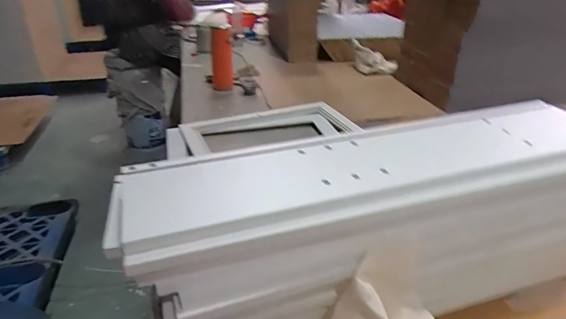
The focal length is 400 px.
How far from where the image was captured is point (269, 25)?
6.628 feet

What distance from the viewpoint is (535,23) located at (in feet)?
3.36

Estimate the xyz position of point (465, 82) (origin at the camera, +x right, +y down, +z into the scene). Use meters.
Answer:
(0.512, -0.215, 1.110)

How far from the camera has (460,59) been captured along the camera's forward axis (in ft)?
3.61

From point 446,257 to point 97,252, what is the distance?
148.1cm

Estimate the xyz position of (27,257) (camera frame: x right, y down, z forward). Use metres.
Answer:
(-0.933, 0.356, 1.445)

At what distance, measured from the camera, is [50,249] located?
1.50m

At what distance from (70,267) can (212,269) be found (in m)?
1.42

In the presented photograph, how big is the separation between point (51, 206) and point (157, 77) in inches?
34.79

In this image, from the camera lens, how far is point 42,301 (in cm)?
139.9

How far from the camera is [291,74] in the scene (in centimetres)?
153.4

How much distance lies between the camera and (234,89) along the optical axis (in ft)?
4.21

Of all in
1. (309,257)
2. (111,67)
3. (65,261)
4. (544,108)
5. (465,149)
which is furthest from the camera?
(111,67)

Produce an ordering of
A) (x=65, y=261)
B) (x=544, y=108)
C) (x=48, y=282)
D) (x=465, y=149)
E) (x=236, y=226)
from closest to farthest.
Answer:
(x=236, y=226), (x=465, y=149), (x=544, y=108), (x=48, y=282), (x=65, y=261)

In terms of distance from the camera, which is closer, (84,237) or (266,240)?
(266,240)

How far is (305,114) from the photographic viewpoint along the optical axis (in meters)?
1.05

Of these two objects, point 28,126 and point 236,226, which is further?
point 28,126

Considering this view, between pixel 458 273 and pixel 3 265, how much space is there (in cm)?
153.1

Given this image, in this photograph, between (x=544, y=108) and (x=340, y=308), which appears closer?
(x=340, y=308)

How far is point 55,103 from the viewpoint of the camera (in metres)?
2.44

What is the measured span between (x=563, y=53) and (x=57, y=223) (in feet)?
6.06

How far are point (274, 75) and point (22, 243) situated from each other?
1.15 metres

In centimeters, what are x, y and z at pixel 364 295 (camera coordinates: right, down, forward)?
(7.8, 13.1, 38.0)
